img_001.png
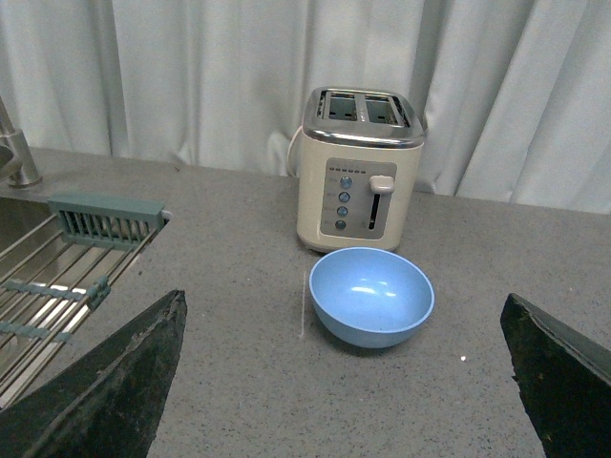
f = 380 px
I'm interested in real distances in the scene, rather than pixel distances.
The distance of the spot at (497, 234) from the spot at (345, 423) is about 434 mm.
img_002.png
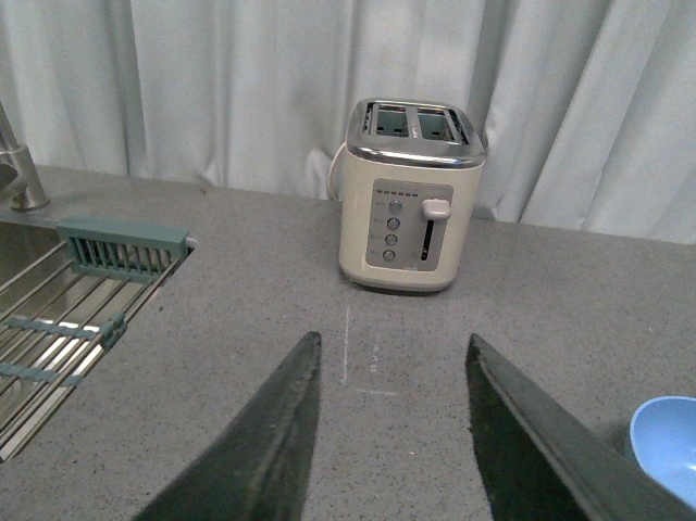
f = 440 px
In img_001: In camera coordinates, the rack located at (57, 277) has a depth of 577 mm.
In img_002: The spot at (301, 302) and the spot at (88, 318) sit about 294 mm from each other.
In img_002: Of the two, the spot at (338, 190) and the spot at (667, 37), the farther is the spot at (338, 190).
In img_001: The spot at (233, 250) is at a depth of 541 mm.
